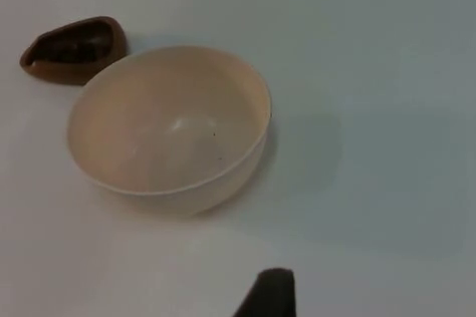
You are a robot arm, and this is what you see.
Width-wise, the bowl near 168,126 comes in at 14.3 centimeters.
